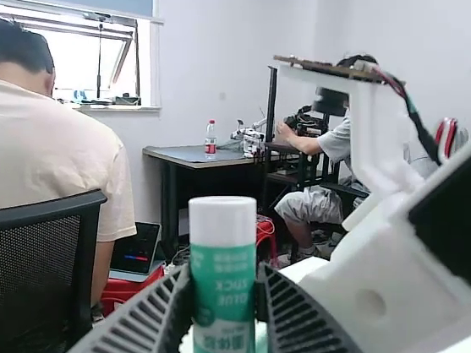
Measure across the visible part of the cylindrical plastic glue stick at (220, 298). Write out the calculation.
Real span ≈ 1.8 cm
Endpoints: (193, 298), (253, 298)
Span in the image = 253 − 193 = 60 px
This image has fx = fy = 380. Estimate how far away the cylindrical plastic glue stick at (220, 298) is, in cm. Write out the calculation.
Depth = focal length × real span / span in the image = 380 × 1.8 / 60 = 11.4 cm
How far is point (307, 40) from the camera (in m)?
2.752
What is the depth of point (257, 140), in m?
2.112
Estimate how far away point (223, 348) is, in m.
0.116
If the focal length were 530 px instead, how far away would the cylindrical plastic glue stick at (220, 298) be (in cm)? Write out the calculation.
Depth = focal length × real span / span in the image = 530 × 1.8 / 60 = 15.9 cm
